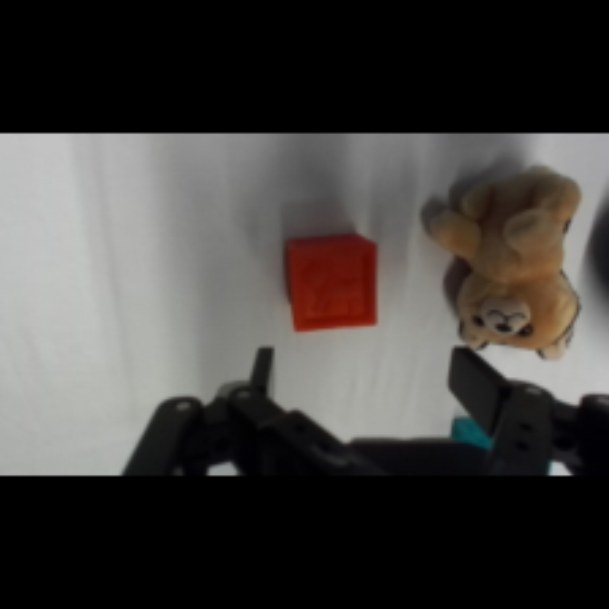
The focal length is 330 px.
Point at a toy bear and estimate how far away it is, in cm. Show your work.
Position in the image: (512, 262)
Opposite edges: (501, 180), (501, 343)
Size in the image = 343 - 180 = 163 px
True size ~ 10.9 cm
Distance from the camera = focal length * true size / size in the image = 330 * 10.9 / 163 = 22.1 cm
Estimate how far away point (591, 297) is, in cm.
27.7
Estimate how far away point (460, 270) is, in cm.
26.1
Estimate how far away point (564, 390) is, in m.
0.305
